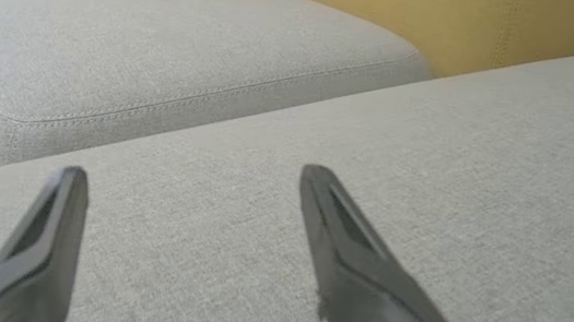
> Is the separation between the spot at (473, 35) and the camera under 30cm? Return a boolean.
False
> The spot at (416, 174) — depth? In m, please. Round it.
0.30m
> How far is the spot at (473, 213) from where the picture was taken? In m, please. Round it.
0.27m
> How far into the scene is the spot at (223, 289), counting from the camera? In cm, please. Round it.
20cm
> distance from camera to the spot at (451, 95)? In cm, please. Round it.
44cm
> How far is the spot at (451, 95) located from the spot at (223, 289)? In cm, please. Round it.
29cm
